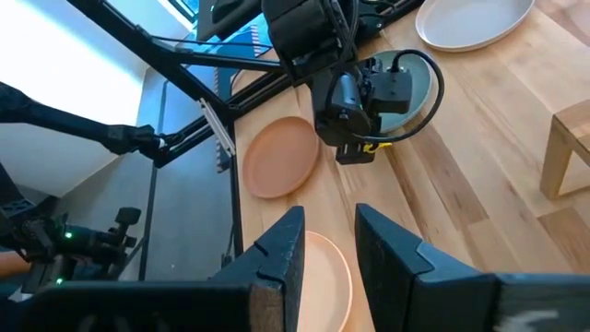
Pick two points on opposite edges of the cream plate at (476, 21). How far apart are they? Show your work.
True size ≈ 17.3 cm
Edges: (415, 26), (517, 26)
Apparent size = 517 - 415 = 102 px
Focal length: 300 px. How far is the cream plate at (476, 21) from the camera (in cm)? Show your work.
Distance = focal length · true size / apparent size = 300 · 17.3 / 102 = 50.9 cm
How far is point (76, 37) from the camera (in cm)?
311.5
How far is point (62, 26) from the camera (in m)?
3.02
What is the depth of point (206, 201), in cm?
202.0
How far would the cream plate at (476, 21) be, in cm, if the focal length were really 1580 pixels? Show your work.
Distance = focal length · true size / apparent size = 1580 · 17.3 / 102 = 268.0 cm
